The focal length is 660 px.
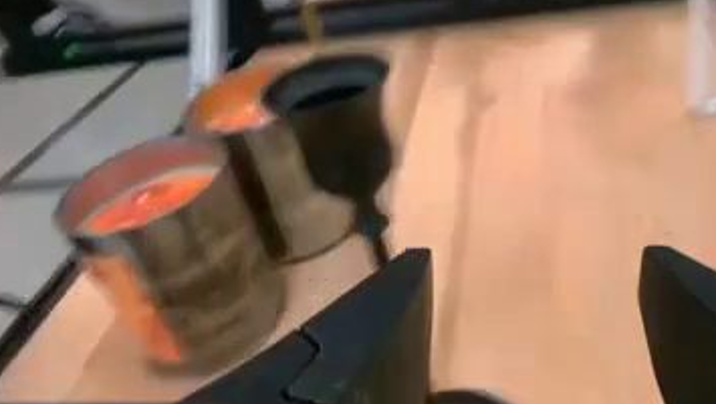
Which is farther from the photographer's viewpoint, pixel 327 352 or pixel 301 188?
pixel 301 188

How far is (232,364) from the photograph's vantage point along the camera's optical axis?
328 millimetres

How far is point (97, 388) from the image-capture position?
34.0 centimetres

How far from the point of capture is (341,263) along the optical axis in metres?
0.368

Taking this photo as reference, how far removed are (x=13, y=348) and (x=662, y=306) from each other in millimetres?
371

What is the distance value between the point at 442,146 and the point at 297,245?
12.9 centimetres

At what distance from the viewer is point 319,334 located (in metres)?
0.076

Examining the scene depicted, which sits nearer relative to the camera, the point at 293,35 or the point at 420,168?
the point at 420,168

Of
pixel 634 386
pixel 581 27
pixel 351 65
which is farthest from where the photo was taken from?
pixel 581 27

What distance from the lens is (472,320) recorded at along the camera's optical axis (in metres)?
0.310

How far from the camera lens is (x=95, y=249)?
0.965 feet

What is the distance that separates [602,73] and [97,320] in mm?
367

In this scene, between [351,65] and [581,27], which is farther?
[581,27]

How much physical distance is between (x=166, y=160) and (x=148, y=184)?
15mm

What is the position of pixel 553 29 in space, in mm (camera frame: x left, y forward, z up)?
(-172, 553, 152)

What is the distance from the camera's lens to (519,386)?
27.3 cm

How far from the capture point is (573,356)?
0.277 meters

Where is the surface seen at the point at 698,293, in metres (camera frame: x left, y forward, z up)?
(-0.044, 0.080, -0.012)

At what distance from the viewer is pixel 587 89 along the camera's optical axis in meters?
0.454

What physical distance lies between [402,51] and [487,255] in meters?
0.296

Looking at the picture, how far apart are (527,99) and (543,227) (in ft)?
0.482

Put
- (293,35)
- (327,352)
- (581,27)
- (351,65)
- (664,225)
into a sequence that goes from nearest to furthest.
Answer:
(327,352) < (351,65) < (664,225) < (581,27) < (293,35)

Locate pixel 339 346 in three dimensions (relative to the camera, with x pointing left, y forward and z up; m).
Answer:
(0.002, 0.073, -0.015)
